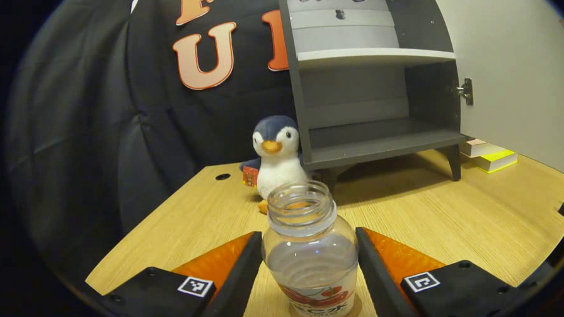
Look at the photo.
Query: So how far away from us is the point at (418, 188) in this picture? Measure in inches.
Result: 15.4in.
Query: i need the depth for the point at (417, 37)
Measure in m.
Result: 0.366m.
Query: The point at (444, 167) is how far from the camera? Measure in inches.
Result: 17.3in.
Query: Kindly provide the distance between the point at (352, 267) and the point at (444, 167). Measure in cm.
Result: 52.3cm.
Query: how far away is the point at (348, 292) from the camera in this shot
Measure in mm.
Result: 127mm.
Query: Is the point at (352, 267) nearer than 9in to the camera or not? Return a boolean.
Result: True
